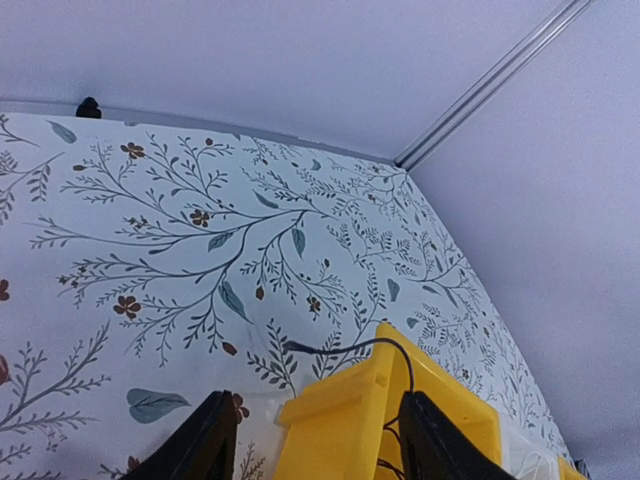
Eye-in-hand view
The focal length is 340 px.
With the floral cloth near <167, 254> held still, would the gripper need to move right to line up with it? No
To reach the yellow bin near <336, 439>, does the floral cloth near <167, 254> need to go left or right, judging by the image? right
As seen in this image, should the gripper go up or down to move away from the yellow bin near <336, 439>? up
